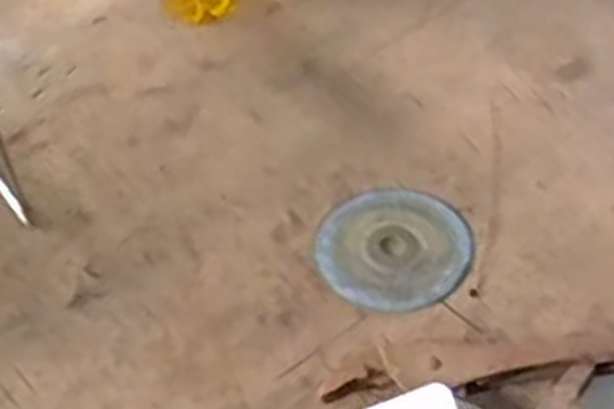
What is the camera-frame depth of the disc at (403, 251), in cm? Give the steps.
Opposite edges: (313, 251), (475, 251)
Real size across the view ~ 10.2 cm
Size in pixels = 475 - 313 = 162 px
Focal length ~ 1010 px
Depth = focal length * real size / size in pixels = 1010 * 10.2 / 162 = 63.6 cm
